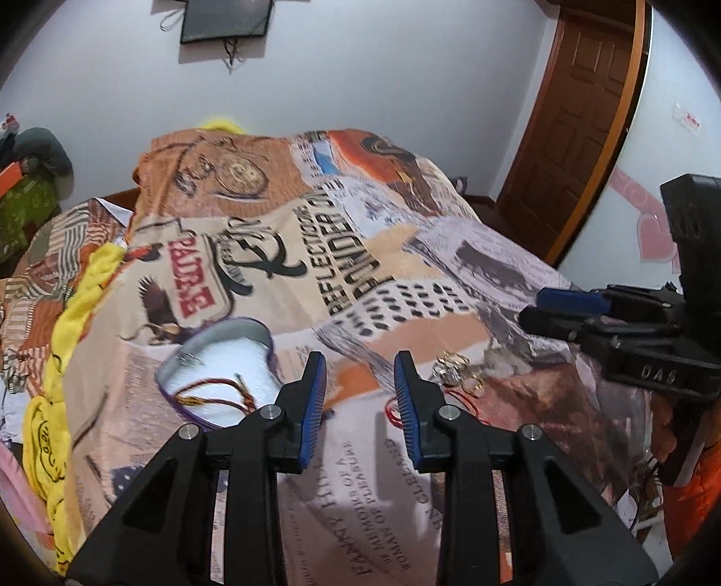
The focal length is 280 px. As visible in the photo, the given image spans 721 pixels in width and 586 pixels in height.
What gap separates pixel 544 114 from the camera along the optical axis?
1.39m

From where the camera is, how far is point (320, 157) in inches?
27.63

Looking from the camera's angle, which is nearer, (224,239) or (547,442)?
(547,442)

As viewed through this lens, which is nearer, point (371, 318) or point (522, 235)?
point (371, 318)

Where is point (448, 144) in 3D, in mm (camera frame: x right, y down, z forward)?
(592, -991, 1632)

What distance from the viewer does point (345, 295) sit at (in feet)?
0.91

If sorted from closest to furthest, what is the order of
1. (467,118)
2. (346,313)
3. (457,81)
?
(346,313) < (457,81) < (467,118)

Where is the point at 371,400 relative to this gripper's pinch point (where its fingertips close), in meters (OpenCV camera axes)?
(0.007, 0.038, 0.043)

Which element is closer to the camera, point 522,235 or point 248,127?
point 248,127

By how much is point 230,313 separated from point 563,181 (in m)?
2.07

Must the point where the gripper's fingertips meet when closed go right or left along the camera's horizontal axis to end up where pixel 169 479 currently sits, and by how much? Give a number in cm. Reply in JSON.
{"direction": "left", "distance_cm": 5.1}

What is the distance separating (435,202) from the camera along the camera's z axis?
0.61 m

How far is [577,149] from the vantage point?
124.0 cm

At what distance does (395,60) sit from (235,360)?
1.60 m

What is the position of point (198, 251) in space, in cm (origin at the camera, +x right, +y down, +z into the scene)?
(-19.3, -4.7, 28.6)

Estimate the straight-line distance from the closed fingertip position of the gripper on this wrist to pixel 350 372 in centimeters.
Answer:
6.3

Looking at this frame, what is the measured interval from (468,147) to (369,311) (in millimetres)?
1943

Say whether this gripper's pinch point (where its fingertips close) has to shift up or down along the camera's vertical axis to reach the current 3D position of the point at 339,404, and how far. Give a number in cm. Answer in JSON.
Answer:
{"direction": "down", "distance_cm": 3.9}

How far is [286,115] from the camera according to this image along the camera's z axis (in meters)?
1.16

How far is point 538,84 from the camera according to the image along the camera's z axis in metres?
1.31

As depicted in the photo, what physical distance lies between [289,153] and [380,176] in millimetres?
263

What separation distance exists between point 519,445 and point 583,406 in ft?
0.54

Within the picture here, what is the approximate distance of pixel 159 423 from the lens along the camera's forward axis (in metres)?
0.15

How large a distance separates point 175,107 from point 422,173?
46.95 inches

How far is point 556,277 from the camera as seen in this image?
36.6 cm

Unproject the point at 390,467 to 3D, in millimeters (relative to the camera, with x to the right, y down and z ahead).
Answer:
(17, 103, 137)

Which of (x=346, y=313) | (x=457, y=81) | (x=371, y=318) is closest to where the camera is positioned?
(x=371, y=318)
